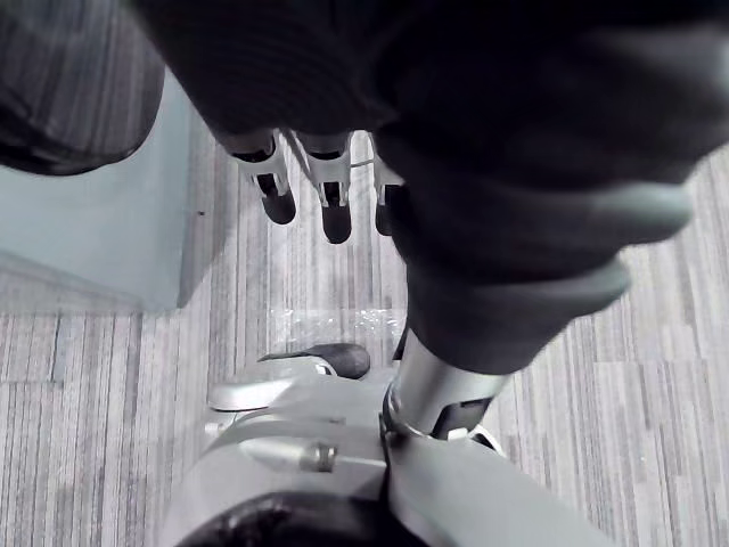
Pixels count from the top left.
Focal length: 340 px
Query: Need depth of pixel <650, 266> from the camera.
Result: 769 mm.
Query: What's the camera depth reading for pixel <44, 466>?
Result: 542 mm.
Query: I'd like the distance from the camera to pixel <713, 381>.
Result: 768 mm.
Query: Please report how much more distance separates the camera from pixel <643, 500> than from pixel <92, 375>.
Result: 136 mm.
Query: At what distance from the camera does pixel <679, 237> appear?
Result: 793 mm.
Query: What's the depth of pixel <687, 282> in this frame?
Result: 782 mm.
